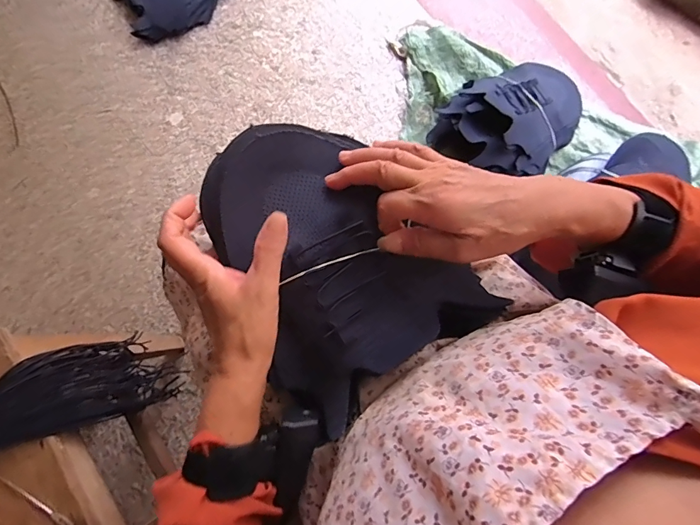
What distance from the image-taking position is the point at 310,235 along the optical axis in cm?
33.4

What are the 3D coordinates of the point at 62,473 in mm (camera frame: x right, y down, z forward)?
(-300, 220, 407)

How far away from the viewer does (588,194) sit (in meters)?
0.296

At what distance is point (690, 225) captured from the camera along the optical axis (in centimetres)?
30.2

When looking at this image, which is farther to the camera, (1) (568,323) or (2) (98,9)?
(2) (98,9)

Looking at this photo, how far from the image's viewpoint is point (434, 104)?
0.895m

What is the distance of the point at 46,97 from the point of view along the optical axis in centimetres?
94.0

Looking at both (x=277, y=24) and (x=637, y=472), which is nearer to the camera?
(x=637, y=472)

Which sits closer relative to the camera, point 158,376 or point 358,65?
point 158,376

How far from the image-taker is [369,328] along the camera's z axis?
32.0 centimetres

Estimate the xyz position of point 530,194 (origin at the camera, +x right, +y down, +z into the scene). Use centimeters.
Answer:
(13.0, -4.9, 29.6)

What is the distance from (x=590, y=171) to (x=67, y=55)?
4.019 feet

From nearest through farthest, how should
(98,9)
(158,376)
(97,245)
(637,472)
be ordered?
(637,472), (158,376), (97,245), (98,9)

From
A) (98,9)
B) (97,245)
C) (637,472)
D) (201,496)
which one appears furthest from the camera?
(98,9)

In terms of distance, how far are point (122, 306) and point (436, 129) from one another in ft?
2.537

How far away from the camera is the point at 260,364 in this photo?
0.294 m

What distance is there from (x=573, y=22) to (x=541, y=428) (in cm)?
111.7

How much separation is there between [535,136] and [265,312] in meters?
0.714

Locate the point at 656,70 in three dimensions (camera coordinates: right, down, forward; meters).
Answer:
(0.716, -0.450, 0.971)

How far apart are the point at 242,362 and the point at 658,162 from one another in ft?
2.894

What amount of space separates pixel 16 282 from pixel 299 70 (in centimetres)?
79.4

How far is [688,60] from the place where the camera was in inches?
39.11

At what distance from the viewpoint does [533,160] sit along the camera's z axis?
0.812 metres
